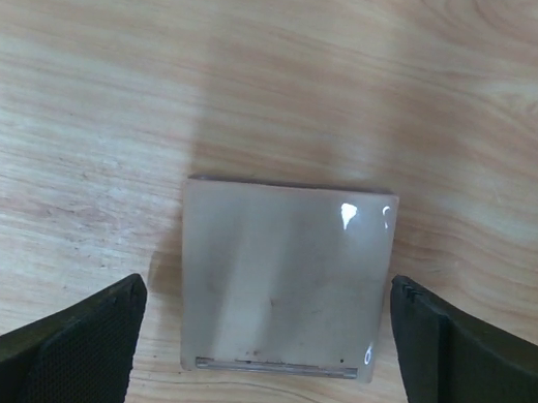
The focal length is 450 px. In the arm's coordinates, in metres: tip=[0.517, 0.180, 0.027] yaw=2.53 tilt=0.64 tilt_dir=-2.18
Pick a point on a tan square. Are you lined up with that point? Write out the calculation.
Tan square: at (287, 282)
Going straight down, the gripper lands at: (269, 286)
Gap right in the image ≈ 0.007 m
Gap up in the image ≈ 0.002 m
Image right, in the arm's axes = (cos(yaw), sin(yaw)) = (cos(2.53), sin(2.53)) = (-0.819, 0.574)
Image up, in the arm's axes = (-sin(yaw), cos(yaw)) = (-0.574, -0.819)
Move = gap right × image right + gap up × image up = 0.007 × (-0.819, 0.574) + 0.002 × (-0.574, -0.819) = (-0.007, 0.002) m
New position = tip + move = (0.517, 0.180) + (-0.007, 0.002) = (0.510, 0.182) m
Distance to move = √((-0.007)² + 0.002²) = 0.007 m
Lined up (within 0.02 m)? 0.007 < 0.02, so yes
